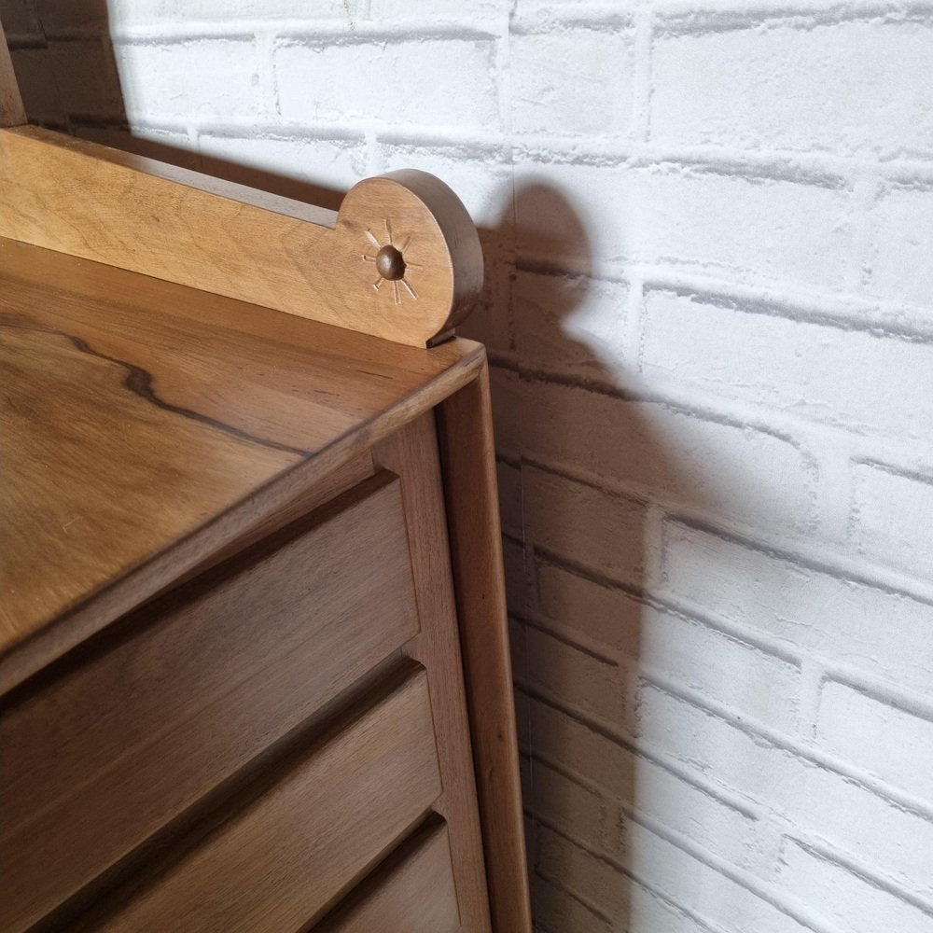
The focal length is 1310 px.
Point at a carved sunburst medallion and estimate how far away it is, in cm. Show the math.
Location: (391, 263)
Edge pixels: (368, 227), (401, 302)
Apparent size = √((401 − 368)² + (302 − 227)²) = 82 px
Actual size ≈ 4.5 cm
Depth = focal length × actual size ÷ apparent size = 1310 × 4.5 ÷ 82 = 71.9 cm
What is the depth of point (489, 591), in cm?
79.0
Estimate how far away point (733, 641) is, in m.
0.86
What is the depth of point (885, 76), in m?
0.66
